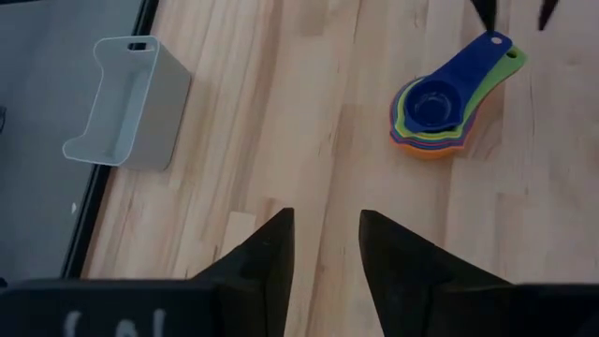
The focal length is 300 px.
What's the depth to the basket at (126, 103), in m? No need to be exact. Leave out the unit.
0.53
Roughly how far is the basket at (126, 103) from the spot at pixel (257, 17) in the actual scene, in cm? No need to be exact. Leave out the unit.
27
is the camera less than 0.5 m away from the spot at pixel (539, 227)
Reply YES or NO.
YES
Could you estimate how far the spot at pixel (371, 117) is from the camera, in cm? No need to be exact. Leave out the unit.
39
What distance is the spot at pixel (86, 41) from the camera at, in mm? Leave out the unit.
1886
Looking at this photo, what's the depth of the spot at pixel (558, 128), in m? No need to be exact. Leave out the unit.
0.32
